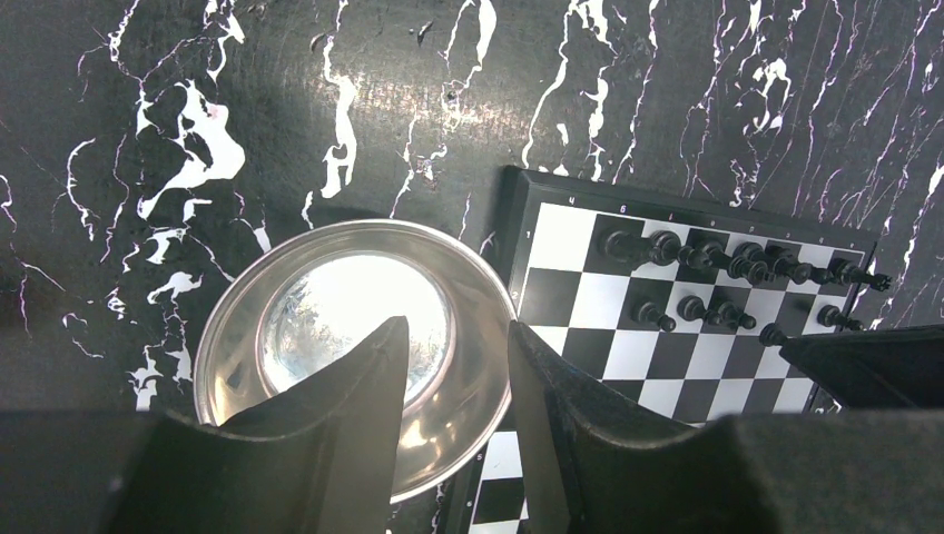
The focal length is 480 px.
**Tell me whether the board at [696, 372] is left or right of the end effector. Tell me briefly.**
From what I can see, right.

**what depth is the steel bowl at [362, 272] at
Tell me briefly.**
Looks like 22.9 cm.

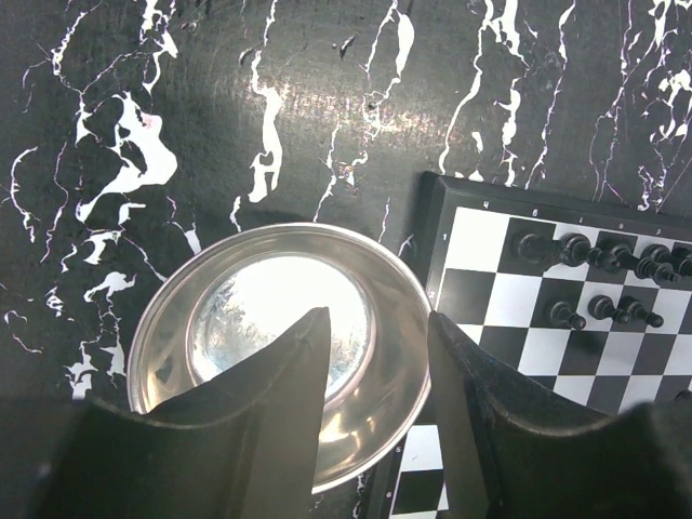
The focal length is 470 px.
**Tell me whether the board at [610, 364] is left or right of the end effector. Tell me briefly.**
From what I can see, right.

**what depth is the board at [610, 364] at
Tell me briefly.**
Looks like 31.0 cm.

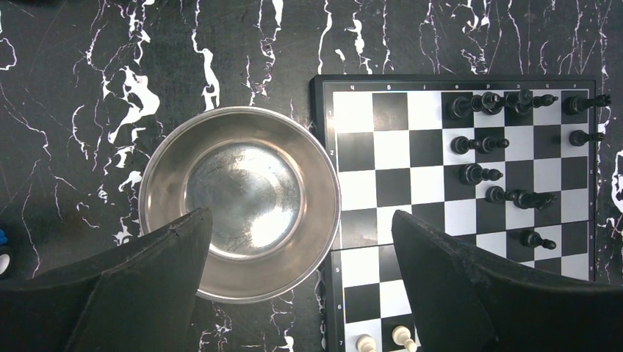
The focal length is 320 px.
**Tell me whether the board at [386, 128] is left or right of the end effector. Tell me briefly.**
From what I can see, right.

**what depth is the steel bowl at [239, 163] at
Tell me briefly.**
Looks like 25.4 cm.

